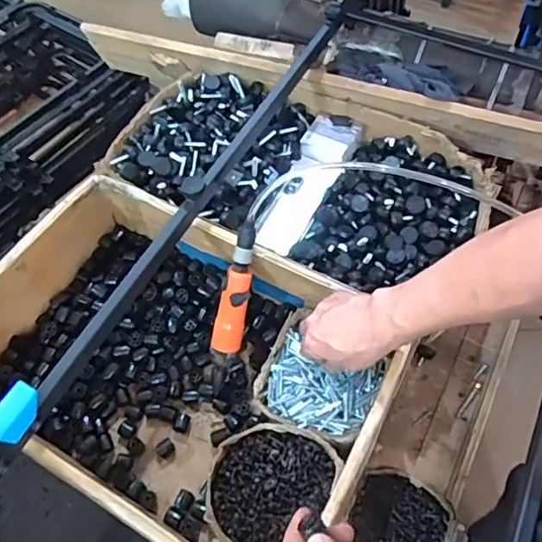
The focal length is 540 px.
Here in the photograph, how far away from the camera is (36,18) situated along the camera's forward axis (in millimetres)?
1732

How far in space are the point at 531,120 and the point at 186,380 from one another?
65.3 cm

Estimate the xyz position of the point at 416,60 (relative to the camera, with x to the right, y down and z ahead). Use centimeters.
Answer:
(24.8, -36.0, 87.9)

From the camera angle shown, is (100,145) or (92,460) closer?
(92,460)

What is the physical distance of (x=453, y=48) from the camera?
0.836m

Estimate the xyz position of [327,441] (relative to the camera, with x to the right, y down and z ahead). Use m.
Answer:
(0.070, 0.208, 0.684)

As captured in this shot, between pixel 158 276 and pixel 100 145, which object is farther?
pixel 100 145

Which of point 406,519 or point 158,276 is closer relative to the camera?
point 406,519

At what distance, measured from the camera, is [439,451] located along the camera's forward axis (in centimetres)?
79.0

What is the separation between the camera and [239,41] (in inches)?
39.94

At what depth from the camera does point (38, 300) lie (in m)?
0.805

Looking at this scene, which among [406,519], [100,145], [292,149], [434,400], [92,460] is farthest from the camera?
[100,145]

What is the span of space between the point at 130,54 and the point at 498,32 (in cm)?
203.8

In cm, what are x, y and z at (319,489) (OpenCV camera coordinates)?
(5.7, 25.4, 66.1)

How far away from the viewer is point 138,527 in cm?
56.2

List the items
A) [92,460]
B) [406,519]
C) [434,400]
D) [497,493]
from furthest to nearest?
1. [497,493]
2. [434,400]
3. [92,460]
4. [406,519]

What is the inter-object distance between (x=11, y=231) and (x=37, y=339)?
3.170 feet

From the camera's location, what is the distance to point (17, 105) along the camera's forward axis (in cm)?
199.0

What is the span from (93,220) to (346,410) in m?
0.585

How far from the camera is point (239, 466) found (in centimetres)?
68.0

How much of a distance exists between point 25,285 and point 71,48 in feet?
4.689

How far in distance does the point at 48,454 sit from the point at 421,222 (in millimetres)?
577

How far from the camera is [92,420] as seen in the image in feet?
2.497
